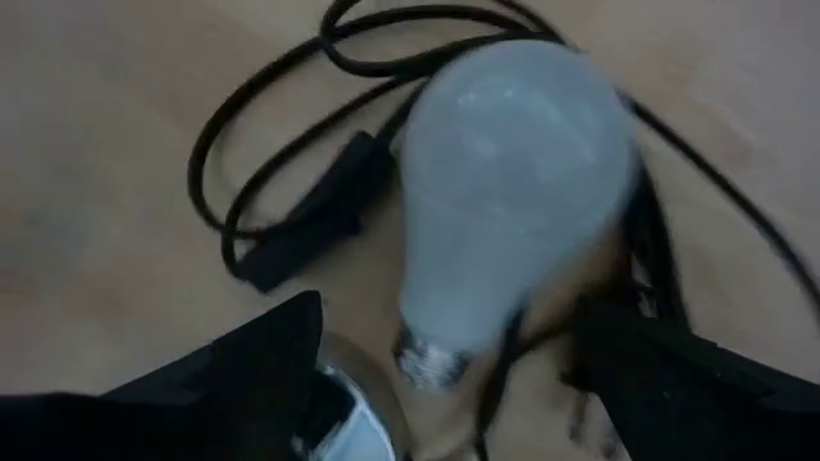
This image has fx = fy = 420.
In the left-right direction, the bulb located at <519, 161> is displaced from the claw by 0.5 in right.
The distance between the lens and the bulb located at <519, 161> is 3.5 in.
